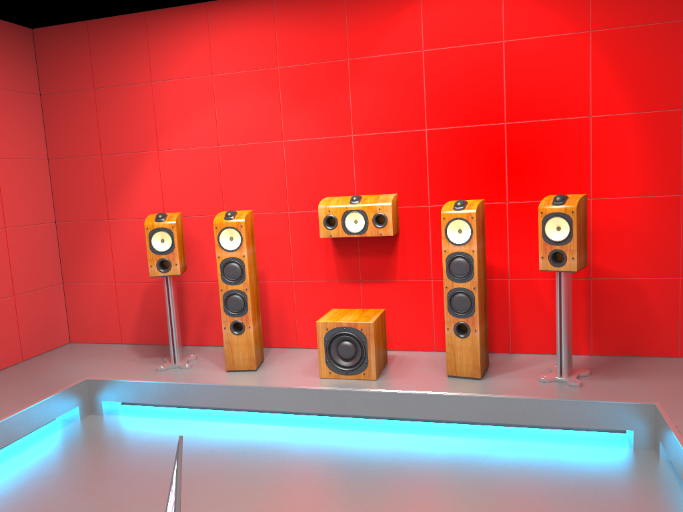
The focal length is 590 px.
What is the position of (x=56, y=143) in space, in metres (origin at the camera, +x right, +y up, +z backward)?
(-2.24, 0.88, -4.65)

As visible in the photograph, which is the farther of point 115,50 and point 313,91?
point 115,50

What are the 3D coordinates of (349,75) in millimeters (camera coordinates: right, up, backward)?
(51, 1207, -3957)

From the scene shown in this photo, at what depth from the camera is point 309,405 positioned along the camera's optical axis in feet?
11.5

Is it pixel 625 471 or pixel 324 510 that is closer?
pixel 324 510

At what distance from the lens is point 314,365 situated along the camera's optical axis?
3.91m

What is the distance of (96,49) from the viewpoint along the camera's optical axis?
4.44 meters

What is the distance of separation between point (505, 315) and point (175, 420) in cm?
224

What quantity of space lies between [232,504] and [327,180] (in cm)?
219

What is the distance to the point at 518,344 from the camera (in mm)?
3900

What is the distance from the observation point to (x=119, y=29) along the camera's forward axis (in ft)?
14.3

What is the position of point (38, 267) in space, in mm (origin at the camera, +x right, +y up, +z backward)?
(-2346, -90, -4578)

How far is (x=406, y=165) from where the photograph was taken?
3935 millimetres

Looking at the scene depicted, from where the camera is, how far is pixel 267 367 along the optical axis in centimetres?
394

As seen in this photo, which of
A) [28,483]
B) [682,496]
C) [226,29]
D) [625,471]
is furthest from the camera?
[226,29]

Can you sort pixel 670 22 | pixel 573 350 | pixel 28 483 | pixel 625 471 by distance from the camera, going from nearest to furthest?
pixel 625 471 → pixel 28 483 → pixel 670 22 → pixel 573 350

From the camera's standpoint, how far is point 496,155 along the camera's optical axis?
3771 mm

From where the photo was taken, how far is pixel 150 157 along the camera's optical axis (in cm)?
444

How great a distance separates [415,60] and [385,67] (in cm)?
21

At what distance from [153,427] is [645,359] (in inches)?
121

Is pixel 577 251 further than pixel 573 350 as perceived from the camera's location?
No

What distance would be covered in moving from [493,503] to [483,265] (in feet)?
4.49

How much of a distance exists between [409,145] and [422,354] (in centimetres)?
141
